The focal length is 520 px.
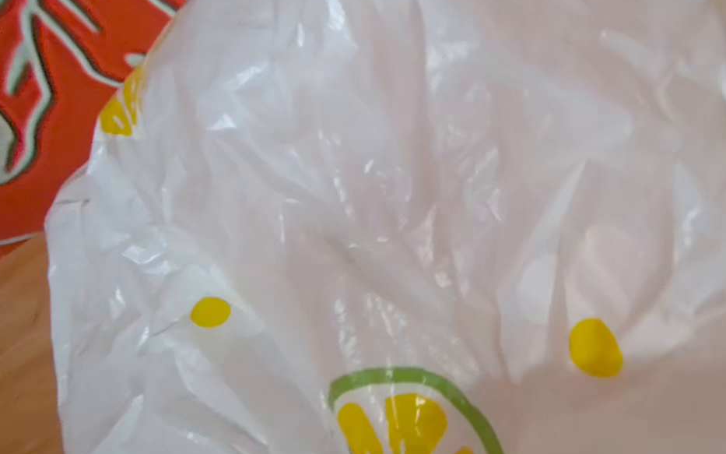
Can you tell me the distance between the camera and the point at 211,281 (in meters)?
0.211

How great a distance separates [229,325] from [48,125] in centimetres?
33.0

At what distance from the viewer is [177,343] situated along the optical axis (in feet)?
0.693

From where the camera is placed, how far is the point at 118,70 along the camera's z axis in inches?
17.28

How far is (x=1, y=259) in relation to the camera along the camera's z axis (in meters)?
0.556

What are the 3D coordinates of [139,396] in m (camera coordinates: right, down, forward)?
(-0.075, 0.057, 0.213)

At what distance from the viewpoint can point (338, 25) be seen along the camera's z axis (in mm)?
181

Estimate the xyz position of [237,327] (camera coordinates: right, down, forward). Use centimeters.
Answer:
(-4.1, 3.4, 20.5)

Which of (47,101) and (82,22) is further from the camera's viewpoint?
(47,101)

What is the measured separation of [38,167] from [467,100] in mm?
427

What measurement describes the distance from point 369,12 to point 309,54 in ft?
0.081

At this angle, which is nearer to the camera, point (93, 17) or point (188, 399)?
point (188, 399)

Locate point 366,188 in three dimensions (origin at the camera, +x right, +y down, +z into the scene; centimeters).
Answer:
(0.3, -1.2, 18.5)

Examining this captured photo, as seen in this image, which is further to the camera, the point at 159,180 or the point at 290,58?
the point at 159,180

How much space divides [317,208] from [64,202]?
103 mm

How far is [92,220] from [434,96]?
5.50 inches

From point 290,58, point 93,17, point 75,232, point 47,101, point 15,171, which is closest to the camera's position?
point 290,58

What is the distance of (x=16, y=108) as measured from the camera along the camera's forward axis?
1.491 ft

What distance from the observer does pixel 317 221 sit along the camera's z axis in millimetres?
192

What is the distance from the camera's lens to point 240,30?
19.9cm

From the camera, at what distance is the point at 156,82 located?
0.217 meters

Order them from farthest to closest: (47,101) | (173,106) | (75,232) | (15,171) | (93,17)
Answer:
(15,171) → (47,101) → (93,17) → (75,232) → (173,106)

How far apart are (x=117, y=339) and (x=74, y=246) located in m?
0.039
